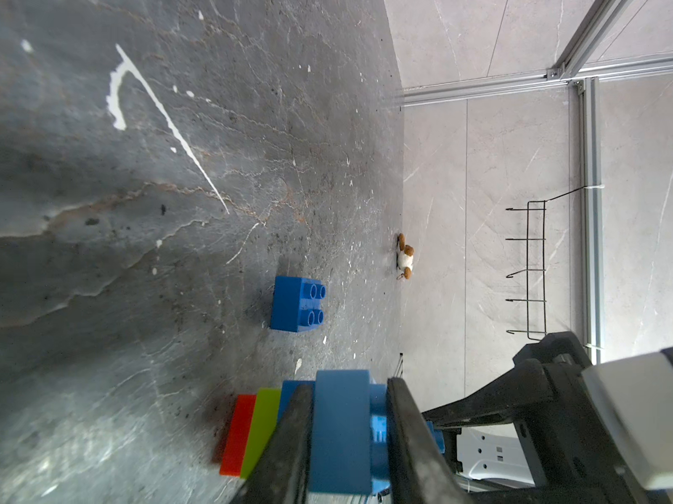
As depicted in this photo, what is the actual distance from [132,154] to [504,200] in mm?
842

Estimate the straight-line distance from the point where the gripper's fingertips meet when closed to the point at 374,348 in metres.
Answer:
0.40

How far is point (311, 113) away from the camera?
0.742ft

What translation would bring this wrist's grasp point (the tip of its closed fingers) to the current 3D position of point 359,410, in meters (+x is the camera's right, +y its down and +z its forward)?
(0.002, -0.003, -0.012)

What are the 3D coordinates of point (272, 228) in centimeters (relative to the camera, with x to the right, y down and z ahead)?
(-4.0, -1.4, 18.0)

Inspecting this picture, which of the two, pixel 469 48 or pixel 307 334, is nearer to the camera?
pixel 307 334

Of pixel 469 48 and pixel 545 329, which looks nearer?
pixel 469 48

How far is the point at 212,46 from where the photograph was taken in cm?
12.8

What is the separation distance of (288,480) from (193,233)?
0.313 feet

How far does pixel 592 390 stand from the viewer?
10.2 centimetres

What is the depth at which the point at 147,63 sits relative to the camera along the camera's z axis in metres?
0.10

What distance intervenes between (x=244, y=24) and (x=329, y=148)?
123 millimetres

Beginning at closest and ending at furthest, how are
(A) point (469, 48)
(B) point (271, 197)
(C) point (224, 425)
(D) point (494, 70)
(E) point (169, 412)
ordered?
1. (E) point (169, 412)
2. (C) point (224, 425)
3. (B) point (271, 197)
4. (A) point (469, 48)
5. (D) point (494, 70)

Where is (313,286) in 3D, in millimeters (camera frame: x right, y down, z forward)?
(-14, 20, 183)

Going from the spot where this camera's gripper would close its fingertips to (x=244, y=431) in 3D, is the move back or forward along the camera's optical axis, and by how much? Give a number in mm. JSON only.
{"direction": "forward", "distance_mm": 48}

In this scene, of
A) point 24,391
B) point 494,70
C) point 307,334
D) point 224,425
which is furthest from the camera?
point 494,70

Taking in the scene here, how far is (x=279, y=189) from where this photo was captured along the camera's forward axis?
186 mm

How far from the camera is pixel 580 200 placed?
683 millimetres

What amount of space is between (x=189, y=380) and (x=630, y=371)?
16.5 cm

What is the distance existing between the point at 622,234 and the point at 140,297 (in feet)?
3.12

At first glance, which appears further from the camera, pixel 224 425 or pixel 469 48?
pixel 469 48

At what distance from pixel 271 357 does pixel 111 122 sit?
0.459 ft

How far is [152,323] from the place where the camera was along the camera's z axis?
0.11 m

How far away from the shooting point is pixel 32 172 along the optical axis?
0.08m

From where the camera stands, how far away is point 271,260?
17.9 cm

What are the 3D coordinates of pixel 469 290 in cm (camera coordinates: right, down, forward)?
(37.3, 9.8, 77.9)

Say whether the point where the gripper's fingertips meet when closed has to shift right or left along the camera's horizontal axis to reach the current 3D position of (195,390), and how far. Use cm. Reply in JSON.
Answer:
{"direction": "left", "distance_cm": 6.5}
